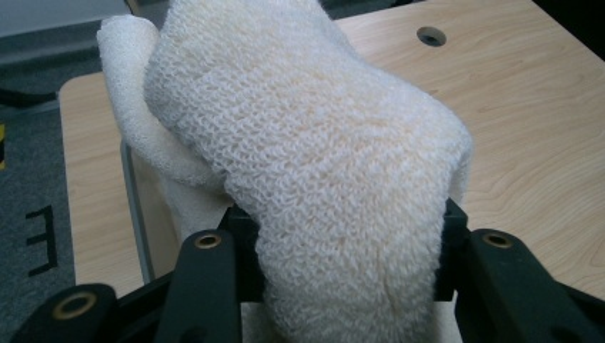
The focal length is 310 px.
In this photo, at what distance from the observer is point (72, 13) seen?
1.193 metres

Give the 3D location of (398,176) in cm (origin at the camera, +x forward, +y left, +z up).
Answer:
(6.6, -2.0, -0.1)

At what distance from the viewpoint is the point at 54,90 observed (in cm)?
112.5

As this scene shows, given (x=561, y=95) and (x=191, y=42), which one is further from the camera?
(x=561, y=95)

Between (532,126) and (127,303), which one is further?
(532,126)

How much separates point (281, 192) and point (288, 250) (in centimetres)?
1.3

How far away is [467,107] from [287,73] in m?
0.442

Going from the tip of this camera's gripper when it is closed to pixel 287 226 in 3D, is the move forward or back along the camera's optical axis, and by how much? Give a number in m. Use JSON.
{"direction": "back", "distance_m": 0.046}

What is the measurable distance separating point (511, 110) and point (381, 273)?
0.485 meters

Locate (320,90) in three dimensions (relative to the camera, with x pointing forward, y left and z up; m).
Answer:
(0.072, -0.004, 0.019)

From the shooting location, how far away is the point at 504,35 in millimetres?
524

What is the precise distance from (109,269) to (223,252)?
303mm

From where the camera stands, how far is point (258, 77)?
0.072 meters

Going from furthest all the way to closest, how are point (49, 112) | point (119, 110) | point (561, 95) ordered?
point (49, 112), point (561, 95), point (119, 110)

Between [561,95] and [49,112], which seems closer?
[561,95]

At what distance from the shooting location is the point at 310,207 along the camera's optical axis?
0.066m

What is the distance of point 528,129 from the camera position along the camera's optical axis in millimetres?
428

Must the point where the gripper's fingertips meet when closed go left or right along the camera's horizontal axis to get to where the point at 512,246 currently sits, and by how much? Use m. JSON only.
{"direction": "right", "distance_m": 0.037}

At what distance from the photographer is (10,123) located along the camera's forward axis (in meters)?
1.076

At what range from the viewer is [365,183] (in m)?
0.065

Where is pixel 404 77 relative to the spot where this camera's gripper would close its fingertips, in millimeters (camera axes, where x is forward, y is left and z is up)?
(343, -141, 146)

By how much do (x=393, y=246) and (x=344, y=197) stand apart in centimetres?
1.4

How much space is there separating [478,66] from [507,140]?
5.48 inches

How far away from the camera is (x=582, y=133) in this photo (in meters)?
0.432

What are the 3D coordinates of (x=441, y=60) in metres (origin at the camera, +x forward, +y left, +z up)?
(0.481, -0.217, 0.173)

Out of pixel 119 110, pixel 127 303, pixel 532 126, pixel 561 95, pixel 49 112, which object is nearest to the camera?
pixel 127 303

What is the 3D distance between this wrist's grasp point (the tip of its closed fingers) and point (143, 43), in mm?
88
